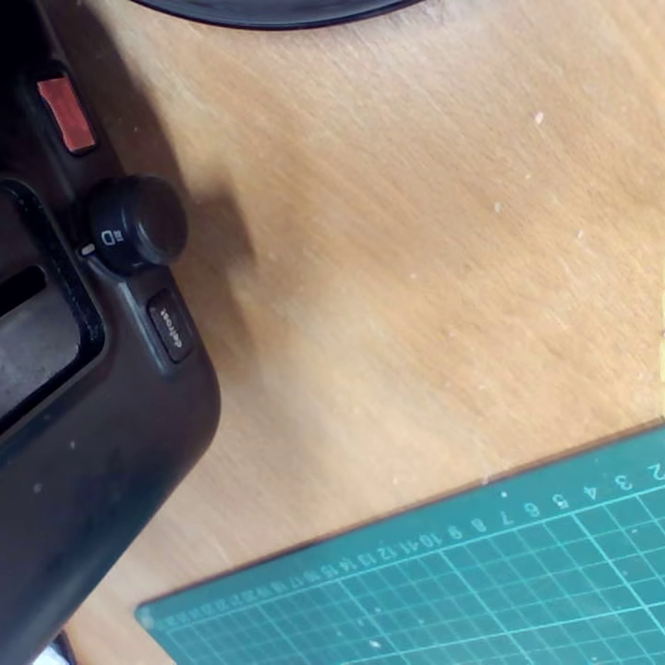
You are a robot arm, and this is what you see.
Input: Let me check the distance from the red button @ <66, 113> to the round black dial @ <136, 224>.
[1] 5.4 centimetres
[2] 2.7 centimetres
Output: 1
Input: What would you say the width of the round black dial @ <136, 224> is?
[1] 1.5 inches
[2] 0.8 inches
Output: 1
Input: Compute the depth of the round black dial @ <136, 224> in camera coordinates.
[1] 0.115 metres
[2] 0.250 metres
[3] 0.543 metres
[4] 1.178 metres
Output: 2
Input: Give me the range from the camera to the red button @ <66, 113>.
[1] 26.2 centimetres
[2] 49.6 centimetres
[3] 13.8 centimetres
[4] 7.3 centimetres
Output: 1
